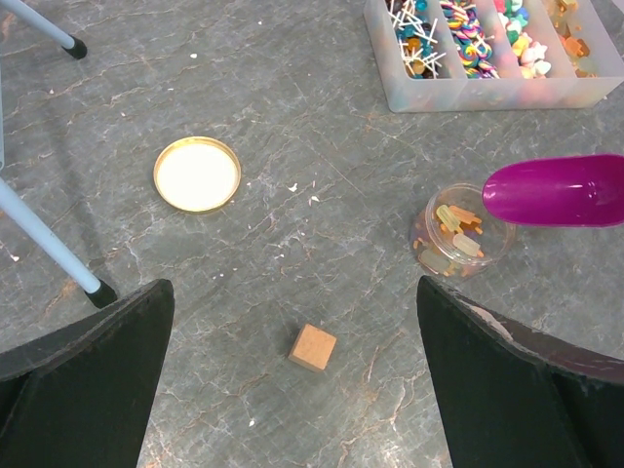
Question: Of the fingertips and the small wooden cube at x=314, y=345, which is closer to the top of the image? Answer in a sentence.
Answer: The fingertips are nearer the top of the image than the small wooden cube at x=314, y=345.

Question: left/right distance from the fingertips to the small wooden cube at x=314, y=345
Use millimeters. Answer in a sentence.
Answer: The sideways correction needed to align the end effector with the small wooden cube at x=314, y=345 is 15 millimeters to the right.

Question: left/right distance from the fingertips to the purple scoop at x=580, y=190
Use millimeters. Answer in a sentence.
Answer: The sideways correction needed to align the end effector with the purple scoop at x=580, y=190 is 238 millimeters to the right.

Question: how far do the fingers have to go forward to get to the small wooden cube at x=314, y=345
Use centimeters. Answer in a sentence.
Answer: To be level with the small wooden cube at x=314, y=345, the gripper must still advance 7.4 centimeters.

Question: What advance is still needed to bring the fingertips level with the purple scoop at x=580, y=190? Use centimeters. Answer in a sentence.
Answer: Looking down the gripper's axis, the fingertips are behind the purple scoop at x=580, y=190 by 16.8 centimeters.

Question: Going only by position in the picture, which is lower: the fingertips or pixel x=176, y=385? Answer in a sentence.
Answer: Pixel x=176, y=385 is lower in the picture.

